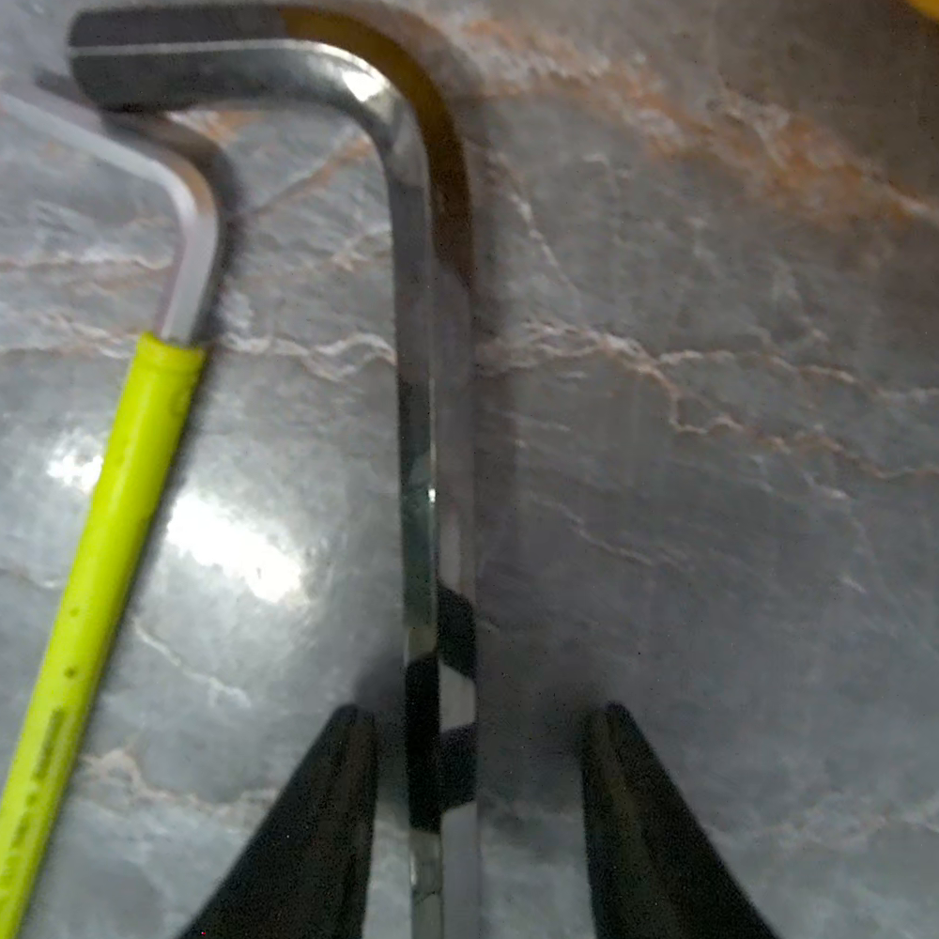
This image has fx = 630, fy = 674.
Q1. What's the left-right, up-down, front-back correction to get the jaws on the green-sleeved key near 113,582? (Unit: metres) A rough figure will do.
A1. 0.05 m left, 0.03 m up, 0.00 m forward

